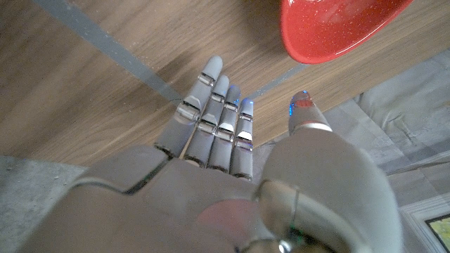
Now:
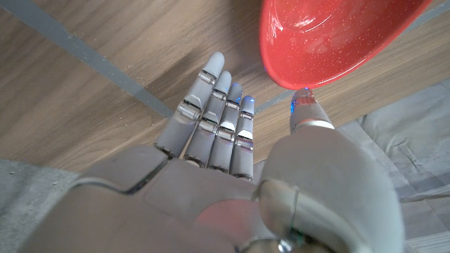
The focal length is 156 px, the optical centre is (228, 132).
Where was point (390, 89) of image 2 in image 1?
[387, 65]
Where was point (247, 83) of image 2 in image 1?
[254, 61]
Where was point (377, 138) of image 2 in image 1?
[373, 115]
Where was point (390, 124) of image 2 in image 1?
[386, 100]
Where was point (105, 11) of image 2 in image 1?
out of view
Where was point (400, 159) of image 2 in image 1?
[395, 133]
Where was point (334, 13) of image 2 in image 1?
out of view
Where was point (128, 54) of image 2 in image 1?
[133, 29]
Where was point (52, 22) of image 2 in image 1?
out of view
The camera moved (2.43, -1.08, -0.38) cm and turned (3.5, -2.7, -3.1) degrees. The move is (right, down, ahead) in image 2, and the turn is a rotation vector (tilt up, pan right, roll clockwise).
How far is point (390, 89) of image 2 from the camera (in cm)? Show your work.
In image 1: (387, 65)
Lens distortion: small, but non-square pixels can throw off triangulation
Estimated depth ≈ 35.9 cm
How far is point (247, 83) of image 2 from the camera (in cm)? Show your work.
In image 1: (254, 61)
Lens distortion: small, but non-square pixels can throw off triangulation
Estimated depth ≈ 22.9 cm
